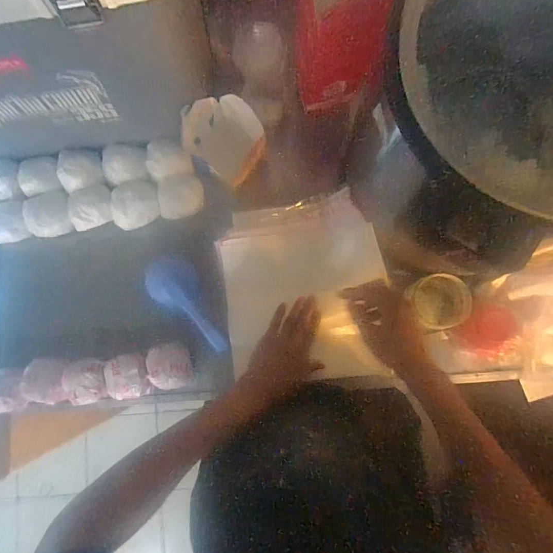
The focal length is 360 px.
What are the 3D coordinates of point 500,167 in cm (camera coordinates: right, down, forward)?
(31.6, -15.3, 53.2)

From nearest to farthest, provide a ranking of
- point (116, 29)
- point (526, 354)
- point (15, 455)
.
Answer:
1. point (116, 29)
2. point (526, 354)
3. point (15, 455)

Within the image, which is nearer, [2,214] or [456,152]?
[456,152]

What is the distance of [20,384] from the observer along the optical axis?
60.1 centimetres

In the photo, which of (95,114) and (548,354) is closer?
(95,114)

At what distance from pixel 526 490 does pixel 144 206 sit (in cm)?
190.5

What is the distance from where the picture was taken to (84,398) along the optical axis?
1.949 feet

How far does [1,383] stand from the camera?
1.974ft

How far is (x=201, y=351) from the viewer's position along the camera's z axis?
0.64 metres

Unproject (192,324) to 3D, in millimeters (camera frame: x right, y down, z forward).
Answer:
(-151, 86, 627)

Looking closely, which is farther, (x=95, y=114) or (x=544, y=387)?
(x=544, y=387)

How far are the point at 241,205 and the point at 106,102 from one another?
0.943ft

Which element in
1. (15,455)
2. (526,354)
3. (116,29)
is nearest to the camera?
(116,29)

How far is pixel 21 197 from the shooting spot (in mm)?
675

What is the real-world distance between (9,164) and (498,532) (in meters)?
2.21

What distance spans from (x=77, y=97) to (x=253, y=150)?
0.937 feet

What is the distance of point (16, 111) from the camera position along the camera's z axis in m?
0.54

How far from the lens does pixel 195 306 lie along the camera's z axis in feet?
2.12

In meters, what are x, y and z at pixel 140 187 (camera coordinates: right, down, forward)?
(-0.261, -0.168, 0.670)

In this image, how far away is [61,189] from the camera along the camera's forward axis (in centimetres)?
67.2

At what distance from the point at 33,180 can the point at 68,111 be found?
0.667 feet

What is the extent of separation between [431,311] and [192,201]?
0.48 m

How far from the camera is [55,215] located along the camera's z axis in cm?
67.1
